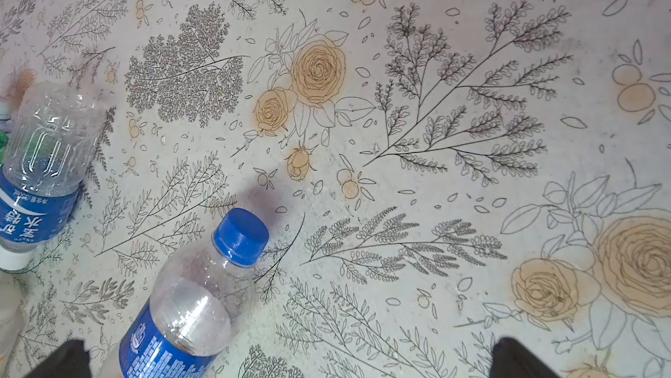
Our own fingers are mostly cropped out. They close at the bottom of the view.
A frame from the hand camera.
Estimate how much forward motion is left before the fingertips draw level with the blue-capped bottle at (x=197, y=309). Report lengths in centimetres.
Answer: ~10.6 cm
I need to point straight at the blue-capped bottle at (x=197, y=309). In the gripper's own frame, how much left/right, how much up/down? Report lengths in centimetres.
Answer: 5.1 cm to the left; 10.3 cm down
